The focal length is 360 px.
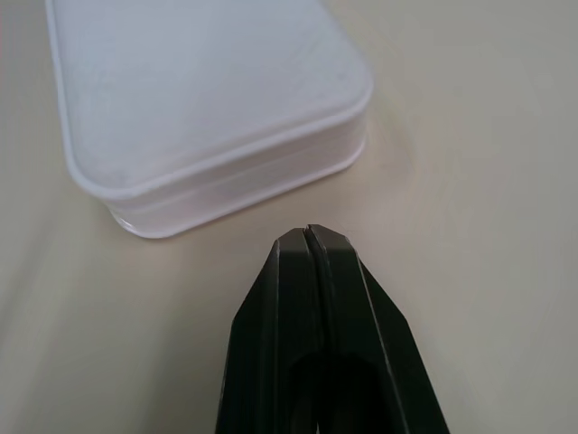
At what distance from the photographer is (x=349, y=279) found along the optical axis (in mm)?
65

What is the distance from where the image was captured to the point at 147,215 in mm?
103

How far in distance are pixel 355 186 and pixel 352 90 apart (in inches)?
1.26

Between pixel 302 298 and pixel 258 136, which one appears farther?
pixel 258 136

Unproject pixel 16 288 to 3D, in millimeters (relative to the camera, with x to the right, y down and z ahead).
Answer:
(-86, 23, 114)

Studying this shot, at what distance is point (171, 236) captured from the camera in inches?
4.61

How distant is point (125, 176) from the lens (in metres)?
0.093

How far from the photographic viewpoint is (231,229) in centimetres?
11.6

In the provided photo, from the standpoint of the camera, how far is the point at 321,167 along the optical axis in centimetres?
11.6

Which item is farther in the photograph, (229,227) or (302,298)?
(229,227)

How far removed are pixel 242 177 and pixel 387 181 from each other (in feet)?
0.162

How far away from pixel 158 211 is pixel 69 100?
0.045m

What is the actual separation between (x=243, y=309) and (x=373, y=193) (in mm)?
68

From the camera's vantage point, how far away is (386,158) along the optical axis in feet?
0.405

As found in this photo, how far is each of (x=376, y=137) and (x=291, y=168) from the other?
3.9cm

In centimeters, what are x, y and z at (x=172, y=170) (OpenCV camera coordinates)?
(-2.9, -1.2, 9.3)

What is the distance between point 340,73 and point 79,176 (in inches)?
3.10

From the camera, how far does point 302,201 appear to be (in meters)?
0.119

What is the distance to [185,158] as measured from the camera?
0.309 feet

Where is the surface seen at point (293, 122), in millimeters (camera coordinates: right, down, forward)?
(2, -25, 96)

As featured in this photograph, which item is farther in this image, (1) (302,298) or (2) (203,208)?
(2) (203,208)
